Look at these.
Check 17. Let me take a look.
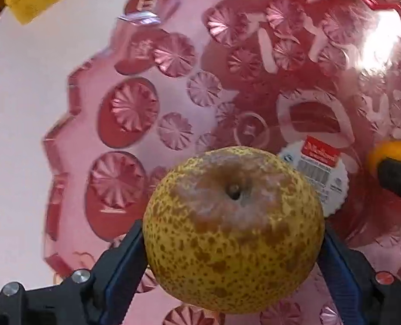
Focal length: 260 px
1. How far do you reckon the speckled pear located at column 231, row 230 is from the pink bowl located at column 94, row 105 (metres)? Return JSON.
{"value_m": 0.099}
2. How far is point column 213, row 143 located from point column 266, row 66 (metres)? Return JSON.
{"value_m": 0.068}
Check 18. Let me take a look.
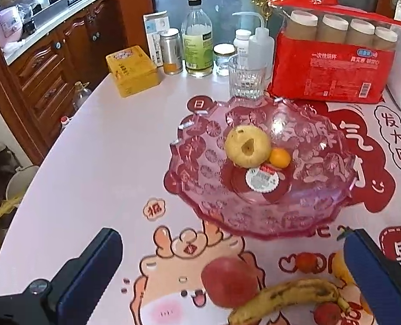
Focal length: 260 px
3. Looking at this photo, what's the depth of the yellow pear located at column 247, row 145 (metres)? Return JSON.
{"value_m": 0.407}
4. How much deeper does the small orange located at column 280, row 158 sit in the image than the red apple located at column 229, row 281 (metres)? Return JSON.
{"value_m": 0.151}
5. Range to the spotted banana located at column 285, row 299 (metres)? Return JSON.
{"value_m": 0.269}
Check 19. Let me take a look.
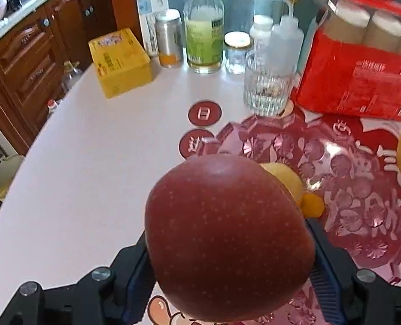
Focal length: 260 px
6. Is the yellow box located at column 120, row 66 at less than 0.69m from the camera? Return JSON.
{"value": true}
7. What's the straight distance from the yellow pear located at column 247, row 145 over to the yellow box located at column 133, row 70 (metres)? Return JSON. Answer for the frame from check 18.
{"value_m": 0.368}
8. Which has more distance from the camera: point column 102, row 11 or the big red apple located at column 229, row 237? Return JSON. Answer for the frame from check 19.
{"value": "point column 102, row 11"}
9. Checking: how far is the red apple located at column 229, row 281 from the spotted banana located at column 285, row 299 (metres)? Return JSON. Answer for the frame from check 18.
{"value_m": 0.074}
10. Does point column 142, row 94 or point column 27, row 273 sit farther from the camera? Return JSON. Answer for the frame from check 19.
{"value": "point column 142, row 94"}
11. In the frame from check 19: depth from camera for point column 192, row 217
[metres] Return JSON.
{"value_m": 0.073}
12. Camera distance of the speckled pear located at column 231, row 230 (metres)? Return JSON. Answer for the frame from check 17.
{"value_m": 0.075}
